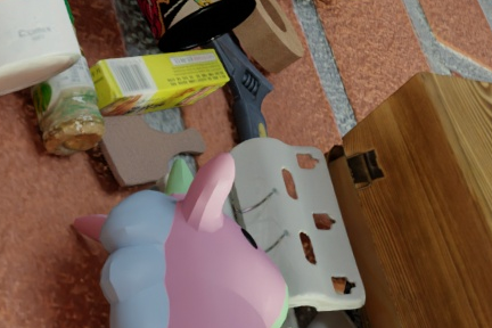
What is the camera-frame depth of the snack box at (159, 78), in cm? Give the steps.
Edges: (95, 89), (228, 74)
Real span across the line of sight ~ 9.4 cm
Apparent span = sqrt((228 - 95)**2 + (89 - 74)**2) = 134 px
Focal length ~ 1050 px
Depth = focal length * real span / apparent span = 1050 * 9.4 / 134 = 73.7 cm
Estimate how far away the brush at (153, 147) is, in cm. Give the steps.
Edges: (100, 148), (205, 148)
Real span across the line of sight ~ 7.2 cm
Apparent span = 205 - 100 = 105 px
Depth = focal length * real span / apparent span = 1050 * 7.2 / 105 = 72.0 cm
